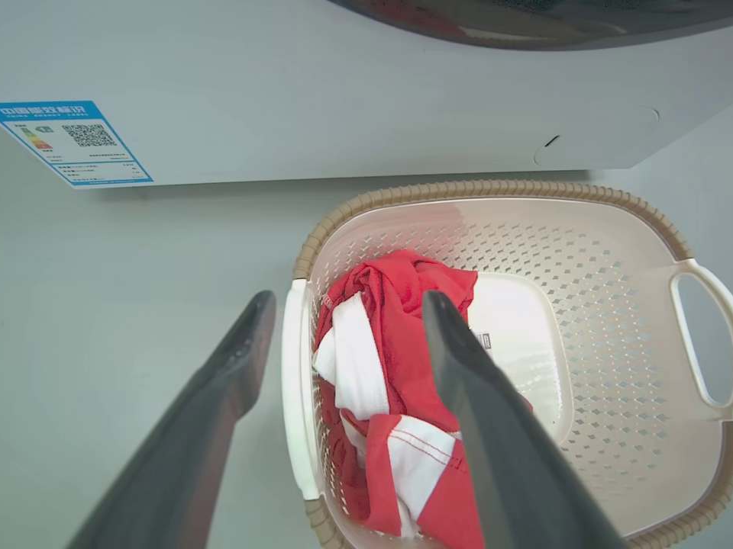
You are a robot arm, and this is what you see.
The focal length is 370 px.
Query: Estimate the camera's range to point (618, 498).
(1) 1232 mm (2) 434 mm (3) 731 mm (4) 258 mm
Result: 4
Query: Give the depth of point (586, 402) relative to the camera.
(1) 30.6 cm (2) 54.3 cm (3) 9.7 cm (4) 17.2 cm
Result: 1
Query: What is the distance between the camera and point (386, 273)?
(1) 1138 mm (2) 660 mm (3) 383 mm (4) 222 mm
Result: 4
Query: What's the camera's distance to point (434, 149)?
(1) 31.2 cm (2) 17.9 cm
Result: 1
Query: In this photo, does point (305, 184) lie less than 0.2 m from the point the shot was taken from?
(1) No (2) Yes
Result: 1
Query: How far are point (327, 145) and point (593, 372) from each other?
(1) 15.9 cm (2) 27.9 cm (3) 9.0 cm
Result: 2
